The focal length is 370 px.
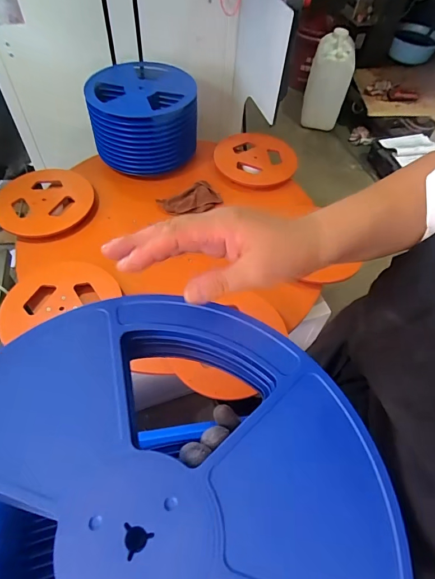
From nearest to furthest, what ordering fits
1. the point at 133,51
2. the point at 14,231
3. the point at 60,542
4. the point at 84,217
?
the point at 60,542
the point at 14,231
the point at 84,217
the point at 133,51

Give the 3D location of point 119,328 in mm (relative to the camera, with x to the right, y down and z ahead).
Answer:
(-76, 30, 284)

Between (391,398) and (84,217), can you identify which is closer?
(391,398)

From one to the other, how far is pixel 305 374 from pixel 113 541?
6.49 inches

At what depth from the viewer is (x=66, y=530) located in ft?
0.75

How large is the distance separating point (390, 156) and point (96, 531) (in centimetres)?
214.6

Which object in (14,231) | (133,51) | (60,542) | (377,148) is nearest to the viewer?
(60,542)

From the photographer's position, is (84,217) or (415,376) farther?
(84,217)

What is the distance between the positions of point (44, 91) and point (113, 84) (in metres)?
0.29

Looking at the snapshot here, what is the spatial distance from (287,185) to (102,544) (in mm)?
1096

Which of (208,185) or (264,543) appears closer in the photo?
(264,543)

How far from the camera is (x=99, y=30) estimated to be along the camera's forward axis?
1.16 meters

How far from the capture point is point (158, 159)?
1146 millimetres

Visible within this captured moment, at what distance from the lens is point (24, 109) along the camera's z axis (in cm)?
121.7

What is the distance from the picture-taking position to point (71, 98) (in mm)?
1242

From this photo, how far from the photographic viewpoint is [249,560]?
0.23m

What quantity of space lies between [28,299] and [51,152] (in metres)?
0.76

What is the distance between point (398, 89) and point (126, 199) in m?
1.92

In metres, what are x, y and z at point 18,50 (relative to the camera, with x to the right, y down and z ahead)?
(-0.613, -0.738, 1.101)

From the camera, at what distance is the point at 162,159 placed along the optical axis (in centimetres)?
114.6

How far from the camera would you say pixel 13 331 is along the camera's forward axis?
0.81m

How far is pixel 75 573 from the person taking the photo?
220 millimetres

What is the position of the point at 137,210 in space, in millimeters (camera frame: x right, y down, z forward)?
(-245, -244, 1112)
